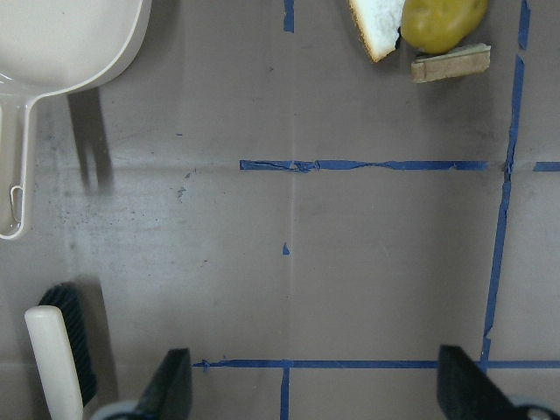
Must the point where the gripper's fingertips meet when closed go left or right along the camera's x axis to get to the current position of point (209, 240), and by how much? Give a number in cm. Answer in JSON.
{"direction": "left", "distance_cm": 9.3}

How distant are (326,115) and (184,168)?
0.534 feet

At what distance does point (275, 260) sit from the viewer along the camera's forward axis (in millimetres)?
462

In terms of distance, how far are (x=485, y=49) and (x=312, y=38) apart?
0.16 meters

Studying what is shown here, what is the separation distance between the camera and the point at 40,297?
47.6 cm

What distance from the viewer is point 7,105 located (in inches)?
14.22

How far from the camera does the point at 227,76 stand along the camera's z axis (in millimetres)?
421

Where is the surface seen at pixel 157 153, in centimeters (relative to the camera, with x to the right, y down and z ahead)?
(-13.4, -6.1, 43.8)

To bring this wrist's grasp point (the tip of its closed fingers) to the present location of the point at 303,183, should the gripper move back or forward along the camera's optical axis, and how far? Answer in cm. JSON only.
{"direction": "forward", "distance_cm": 28.3}

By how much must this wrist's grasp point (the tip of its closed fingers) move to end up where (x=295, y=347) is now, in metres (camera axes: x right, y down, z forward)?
(0.004, 0.107, 0.325)

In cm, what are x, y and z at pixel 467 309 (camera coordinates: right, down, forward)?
(21.6, 11.5, 47.2)

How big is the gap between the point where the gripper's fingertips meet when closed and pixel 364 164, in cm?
30.8

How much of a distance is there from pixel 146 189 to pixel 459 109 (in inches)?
13.58

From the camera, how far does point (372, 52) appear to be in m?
0.40

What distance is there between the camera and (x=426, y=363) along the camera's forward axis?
0.49 m

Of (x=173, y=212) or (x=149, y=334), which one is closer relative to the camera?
(x=173, y=212)

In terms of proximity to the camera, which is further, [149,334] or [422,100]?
[149,334]

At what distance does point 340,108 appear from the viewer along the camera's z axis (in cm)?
42.6

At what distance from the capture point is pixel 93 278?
1.543ft

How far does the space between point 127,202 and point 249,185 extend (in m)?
0.14

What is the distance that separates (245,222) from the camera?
453 millimetres

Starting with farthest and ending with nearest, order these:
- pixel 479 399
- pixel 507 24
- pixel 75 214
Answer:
pixel 75 214
pixel 507 24
pixel 479 399

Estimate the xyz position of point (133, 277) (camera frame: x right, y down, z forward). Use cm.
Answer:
(-17.1, 7.8, 46.9)

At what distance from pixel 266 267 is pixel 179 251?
0.10 meters

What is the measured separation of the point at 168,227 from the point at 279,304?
0.507 feet

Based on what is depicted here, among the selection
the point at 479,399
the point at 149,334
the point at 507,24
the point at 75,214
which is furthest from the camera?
the point at 149,334

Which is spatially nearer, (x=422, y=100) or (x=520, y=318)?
(x=422, y=100)
